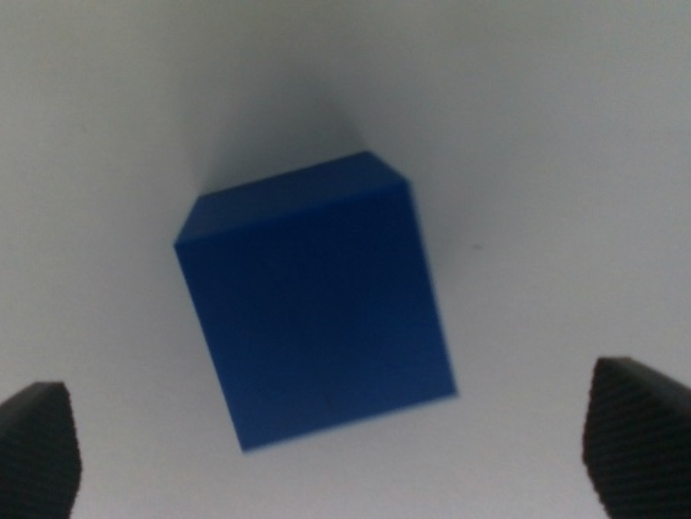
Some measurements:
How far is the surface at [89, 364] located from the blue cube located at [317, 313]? 0.087 meters
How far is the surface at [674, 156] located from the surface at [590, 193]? 0.025 meters
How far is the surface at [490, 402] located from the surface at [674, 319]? 0.060 meters
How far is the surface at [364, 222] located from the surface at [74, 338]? 0.103 meters
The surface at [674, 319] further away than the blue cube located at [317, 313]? yes
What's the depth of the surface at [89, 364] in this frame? 0.188 meters
